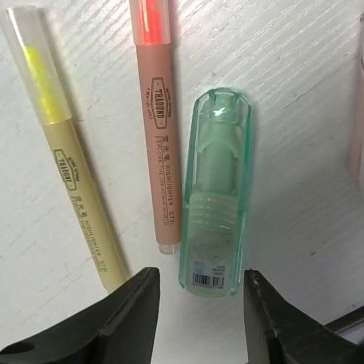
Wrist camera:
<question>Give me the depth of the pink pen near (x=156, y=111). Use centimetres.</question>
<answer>13.9</answer>
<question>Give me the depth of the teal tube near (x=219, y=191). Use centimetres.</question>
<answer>15.0</answer>
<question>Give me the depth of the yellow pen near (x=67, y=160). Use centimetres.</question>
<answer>15.0</answer>
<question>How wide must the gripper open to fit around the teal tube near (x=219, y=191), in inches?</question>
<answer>1.0</answer>
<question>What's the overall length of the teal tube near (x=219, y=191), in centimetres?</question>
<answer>8.3</answer>
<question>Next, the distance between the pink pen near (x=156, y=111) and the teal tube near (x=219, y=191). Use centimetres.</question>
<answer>3.7</answer>
